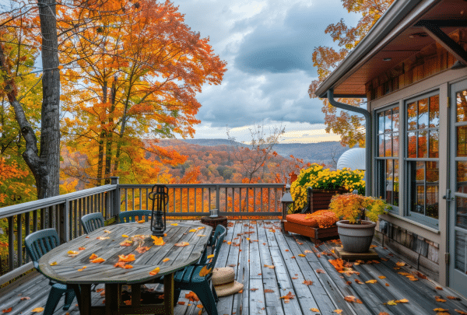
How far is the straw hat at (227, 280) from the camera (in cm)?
295.5
